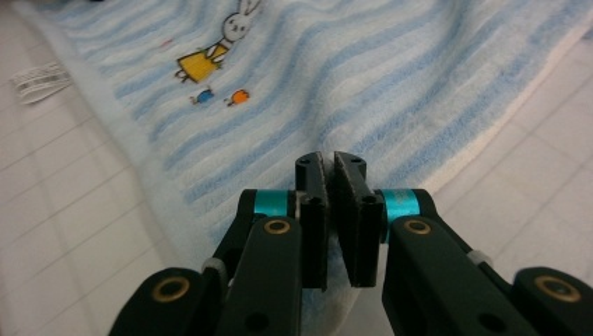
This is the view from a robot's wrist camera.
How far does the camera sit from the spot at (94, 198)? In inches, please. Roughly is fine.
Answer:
Its depth is about 5 inches.
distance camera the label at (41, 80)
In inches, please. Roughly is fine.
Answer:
It's 6 inches away.
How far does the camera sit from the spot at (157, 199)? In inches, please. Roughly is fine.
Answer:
I'd say 5 inches.
